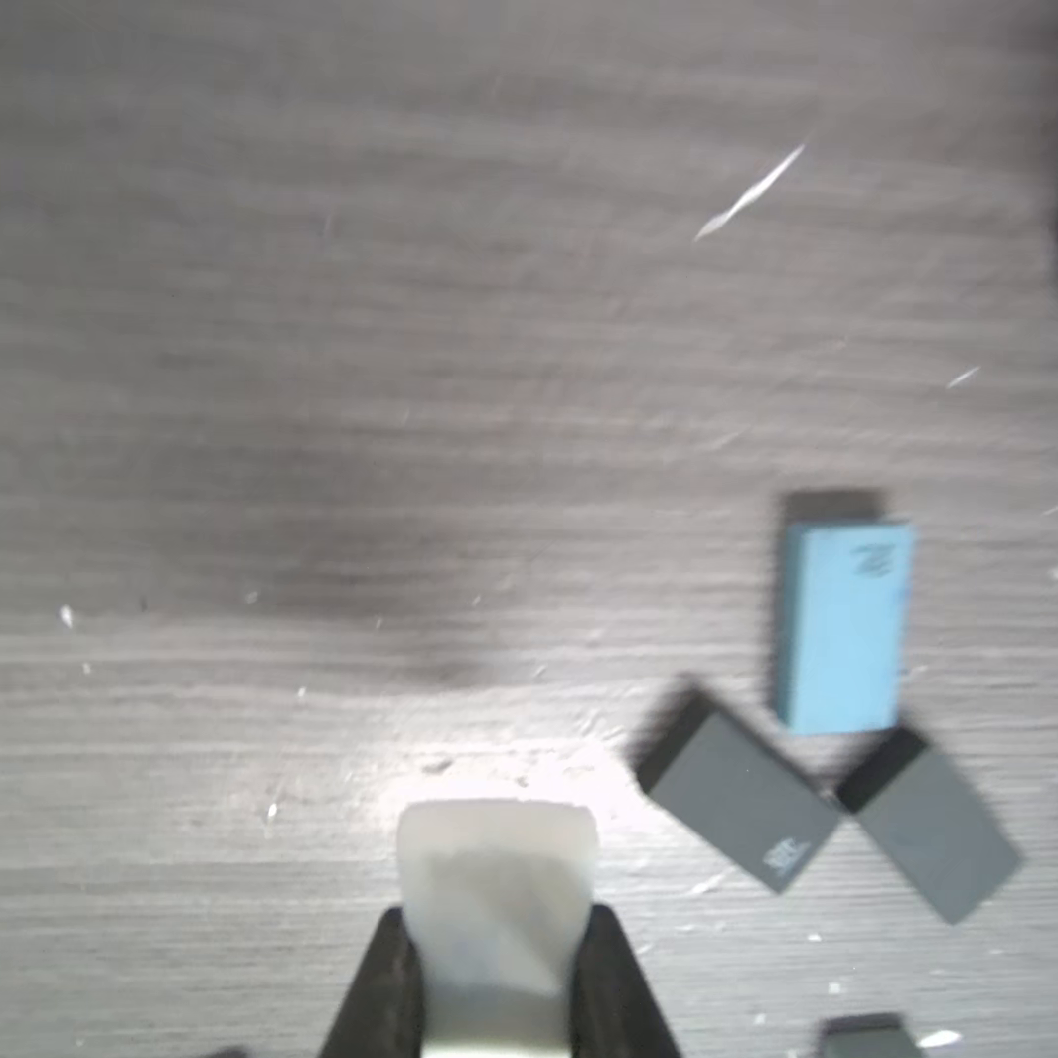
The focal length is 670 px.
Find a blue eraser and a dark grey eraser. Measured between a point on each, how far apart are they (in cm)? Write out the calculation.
Blue eraser: at (848, 560), depth ~ 14.0 cm
Dark grey eraser: at (915, 805), depth ~ 15.5 cm
Gap in the image plane ~ 5.8 cm
Depth gap = 15.5 - 14.0 = 1.5 cm
Distance = sqrt(gap in the image plane**2 + depth gap**2) = sqrt(5.8**2 + 1.5**2) = 6.0 cm
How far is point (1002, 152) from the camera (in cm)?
13.5
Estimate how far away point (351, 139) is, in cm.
12.2
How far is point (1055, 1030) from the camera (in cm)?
18.7
